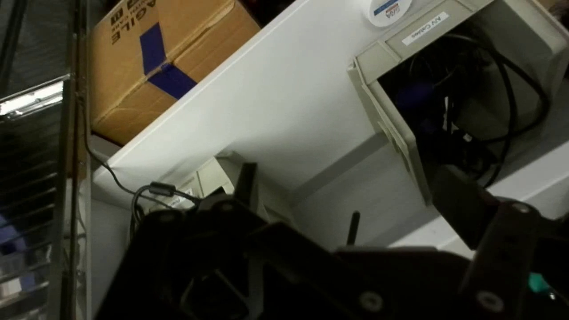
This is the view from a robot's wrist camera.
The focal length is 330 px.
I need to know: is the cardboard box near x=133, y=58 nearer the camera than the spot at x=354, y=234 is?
no

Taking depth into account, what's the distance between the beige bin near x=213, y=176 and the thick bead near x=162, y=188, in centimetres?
7.2

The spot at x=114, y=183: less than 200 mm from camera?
no

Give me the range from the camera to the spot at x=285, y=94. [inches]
19.6

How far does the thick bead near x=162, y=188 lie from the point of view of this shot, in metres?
0.458

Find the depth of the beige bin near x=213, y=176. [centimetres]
48.1

